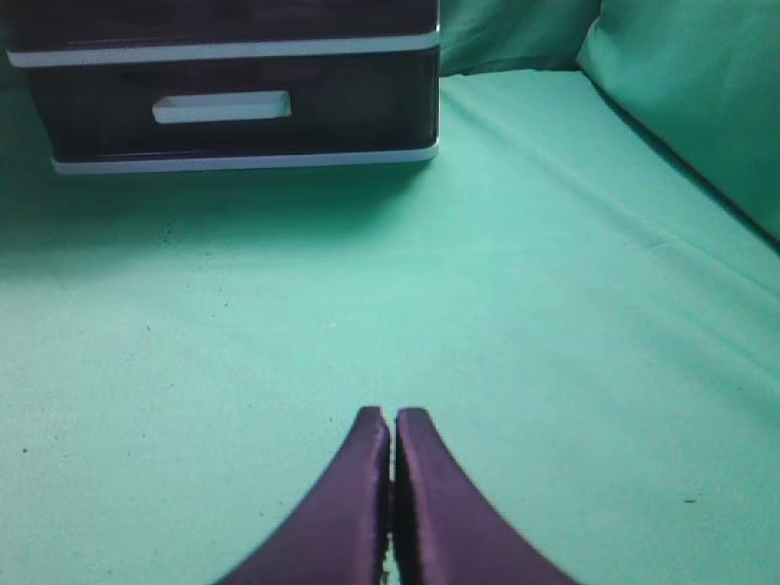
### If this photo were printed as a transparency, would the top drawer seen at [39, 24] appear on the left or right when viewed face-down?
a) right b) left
a

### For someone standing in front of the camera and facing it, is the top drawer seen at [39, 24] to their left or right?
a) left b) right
b

